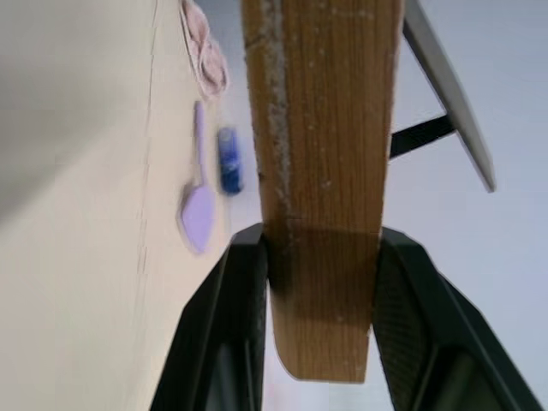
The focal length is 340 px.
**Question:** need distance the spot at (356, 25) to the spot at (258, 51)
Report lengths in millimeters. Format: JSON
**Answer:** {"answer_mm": 19}

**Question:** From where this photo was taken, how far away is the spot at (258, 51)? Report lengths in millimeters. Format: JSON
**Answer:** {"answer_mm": 67}

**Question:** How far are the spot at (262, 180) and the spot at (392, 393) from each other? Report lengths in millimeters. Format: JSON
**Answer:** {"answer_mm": 55}

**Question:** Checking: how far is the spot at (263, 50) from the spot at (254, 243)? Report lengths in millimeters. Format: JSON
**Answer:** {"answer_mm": 42}

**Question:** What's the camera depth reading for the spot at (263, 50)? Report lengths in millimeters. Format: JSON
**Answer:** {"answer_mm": 66}

